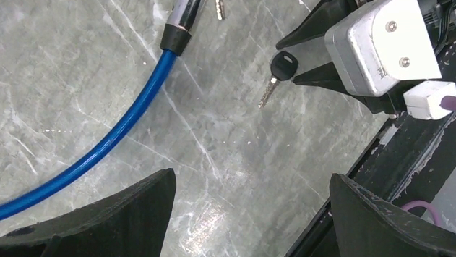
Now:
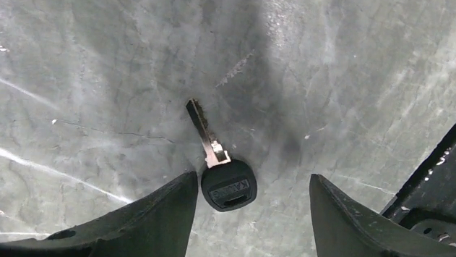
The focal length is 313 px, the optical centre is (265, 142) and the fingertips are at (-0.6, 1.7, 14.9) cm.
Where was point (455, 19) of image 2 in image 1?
[348, 113]
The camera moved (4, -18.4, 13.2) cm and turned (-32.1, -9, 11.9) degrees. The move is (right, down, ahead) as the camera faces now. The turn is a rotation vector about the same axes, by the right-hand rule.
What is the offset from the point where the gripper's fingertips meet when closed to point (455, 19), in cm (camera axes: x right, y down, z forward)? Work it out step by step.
Same point in image 1: (348, 113)
Lens distortion: small
With the camera's turn undone = (348, 113) rotated by (32.1, 9, -11.9) degrees = (404, -138)
Shift in y = -138 - 19 = -157 px
Pixels from centre = -138 - 142 = -280 px
Depth = (focal length × move down - pixels from centre × move ahead) / shift = (313 × (-18.4) - (-280) × 13.2) / (-157) = (-5759.2 - (-3696)) / (-157) = -2063.2 / (-157) = 13.1 cm
Right of the camera ≈ 8.1 cm
Down from the camera ≈ -5.2 cm
From the fingertips = (right, down, depth) - fingertips = (8.1, -5.2, 13.1) - (-0.6, 1.7, 14.9) = (8.7, -6.9, -1.8) cm
If I closed now, would that point be between the fingertips? no
